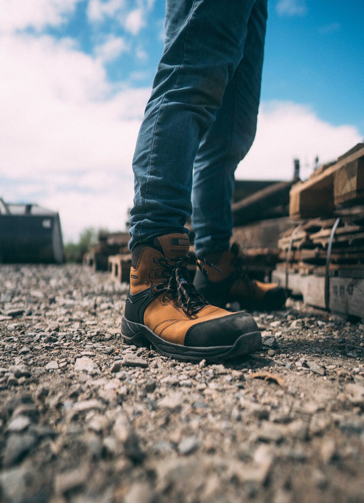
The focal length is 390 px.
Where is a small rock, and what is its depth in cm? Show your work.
Location: (17, 448)
Edges: (3, 465), (29, 434)
Apparent size = √((29 - 3)² + (465 - 434)²) = 40 px
Physical size ≈ 4.6 cm
Depth = focal length · physical size / apparent size = 390 · 4.6 / 40 = 44.8 cm
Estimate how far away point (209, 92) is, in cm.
75.6
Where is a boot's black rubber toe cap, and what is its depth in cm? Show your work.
Location: (220, 330)
Edges: (184, 340), (255, 322)
Apparent size = √((255 - 184)² + (340 - 322)²) = 73 px
Physical size ≈ 12.5 cm
Depth = focal length · physical size / apparent size = 390 · 12.5 / 73 = 66.8 cm
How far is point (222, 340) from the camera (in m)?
0.66
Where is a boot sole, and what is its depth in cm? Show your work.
Location: (187, 351)
Edges: (123, 337), (258, 348)
Apparent size = √((258 - 123)² + (348 - 337)²) = 135 px
Physical size ≈ 23.9 cm
Depth = focal length · physical size / apparent size = 390 · 23.9 / 135 = 69.0 cm
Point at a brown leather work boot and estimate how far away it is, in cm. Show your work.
Location: (179, 307)
Edges: (133, 253), (233, 356)
Apparent size = √((233 - 133)² + (356 - 253)²) = 144 px
Physical size ≈ 27.1 cm
Depth = focal length · physical size / apparent size = 390 · 27.1 / 144 = 73.4 cm
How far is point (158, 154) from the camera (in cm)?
74.3
